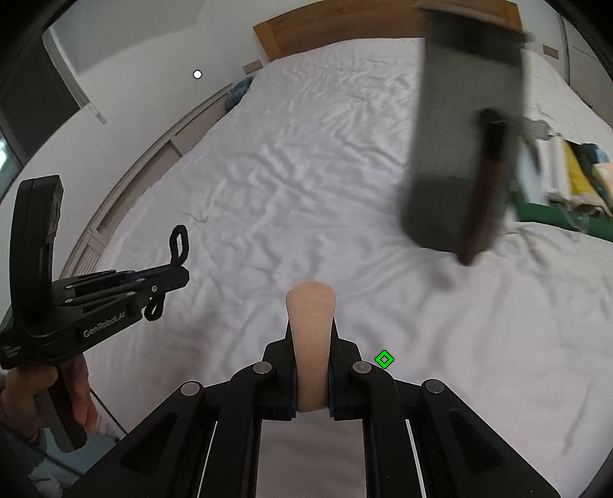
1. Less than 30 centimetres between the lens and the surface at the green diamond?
Yes.
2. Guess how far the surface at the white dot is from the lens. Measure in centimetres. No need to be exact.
110 centimetres or so.
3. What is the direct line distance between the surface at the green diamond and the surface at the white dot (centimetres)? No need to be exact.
That's roughly 176 centimetres.
